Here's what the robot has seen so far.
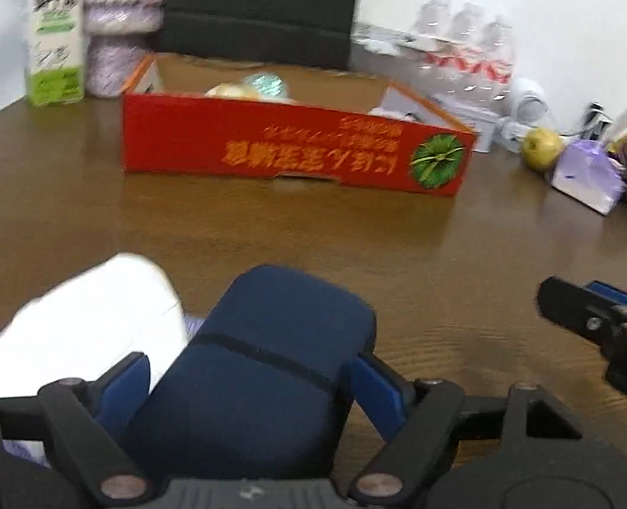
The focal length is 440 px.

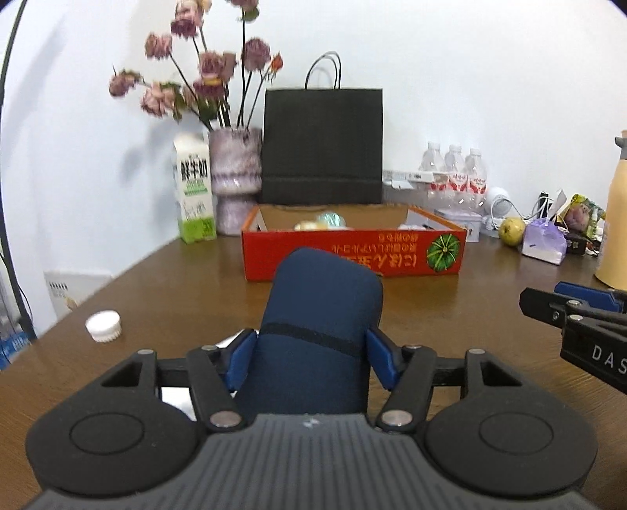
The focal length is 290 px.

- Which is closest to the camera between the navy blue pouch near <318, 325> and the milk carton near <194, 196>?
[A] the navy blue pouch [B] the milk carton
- A
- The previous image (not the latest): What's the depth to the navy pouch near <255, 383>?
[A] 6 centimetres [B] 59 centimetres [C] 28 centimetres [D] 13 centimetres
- D
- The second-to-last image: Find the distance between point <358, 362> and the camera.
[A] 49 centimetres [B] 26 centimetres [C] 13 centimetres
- C
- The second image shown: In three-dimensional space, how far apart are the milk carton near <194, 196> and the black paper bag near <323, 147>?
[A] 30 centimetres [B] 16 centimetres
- A
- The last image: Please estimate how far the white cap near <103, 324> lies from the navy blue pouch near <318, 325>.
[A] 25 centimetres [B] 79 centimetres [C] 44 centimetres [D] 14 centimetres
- A
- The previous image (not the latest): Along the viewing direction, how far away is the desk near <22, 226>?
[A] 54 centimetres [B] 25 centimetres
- B
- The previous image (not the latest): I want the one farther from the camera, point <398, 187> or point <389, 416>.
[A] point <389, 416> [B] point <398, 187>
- B
